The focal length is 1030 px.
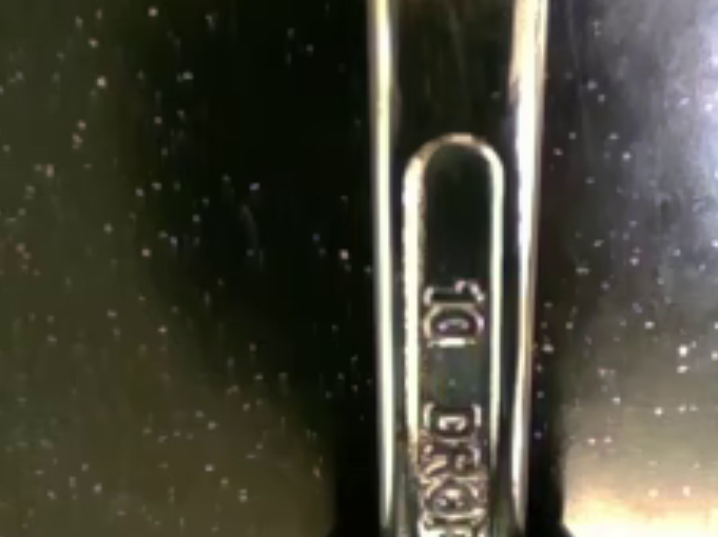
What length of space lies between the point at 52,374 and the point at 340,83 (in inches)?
1.46

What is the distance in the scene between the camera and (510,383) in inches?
3.39

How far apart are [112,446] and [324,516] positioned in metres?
0.02

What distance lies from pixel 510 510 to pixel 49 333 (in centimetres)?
4.3

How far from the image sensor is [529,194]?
3.09 inches

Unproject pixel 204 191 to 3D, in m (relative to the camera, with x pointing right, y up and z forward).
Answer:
(-0.012, 0.006, 0.081)

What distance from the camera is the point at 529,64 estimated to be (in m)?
0.07

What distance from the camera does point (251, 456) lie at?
9.4cm

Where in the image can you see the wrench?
[453,52]

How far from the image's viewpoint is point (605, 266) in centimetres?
8.2

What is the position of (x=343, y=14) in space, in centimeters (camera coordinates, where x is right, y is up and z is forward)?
(-0.1, 1.8, 7.3)

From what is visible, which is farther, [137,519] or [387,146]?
[137,519]

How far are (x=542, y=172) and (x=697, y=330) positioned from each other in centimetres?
2.0

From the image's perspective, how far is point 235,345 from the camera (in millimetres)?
88

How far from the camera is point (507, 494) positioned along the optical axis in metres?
0.09

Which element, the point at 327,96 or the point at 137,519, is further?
the point at 137,519

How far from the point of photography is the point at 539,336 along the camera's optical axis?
8.6 cm
